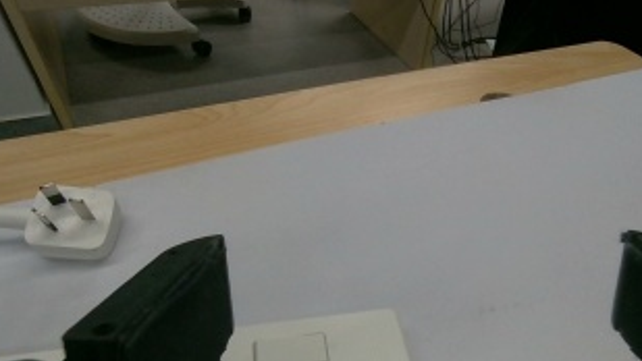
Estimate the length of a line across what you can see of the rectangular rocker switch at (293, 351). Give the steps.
True size ≈ 2.9 cm
Endpoints: (254, 356), (326, 347)
Size in pixels = √((326 − 254)² + (356 − 347)²) = 73 px
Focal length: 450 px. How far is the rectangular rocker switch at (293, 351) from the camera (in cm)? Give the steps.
Depth = focal length × true size / size in pixels = 450 × 2.9 / 73 = 17.9 cm
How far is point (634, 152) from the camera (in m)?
0.365
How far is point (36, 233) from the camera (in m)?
0.218
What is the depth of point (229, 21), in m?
1.839
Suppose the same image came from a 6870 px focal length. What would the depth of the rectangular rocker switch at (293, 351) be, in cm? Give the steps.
Depth = focal length × true size / size in pixels = 6870 × 2.9 / 73 = 272.9 cm
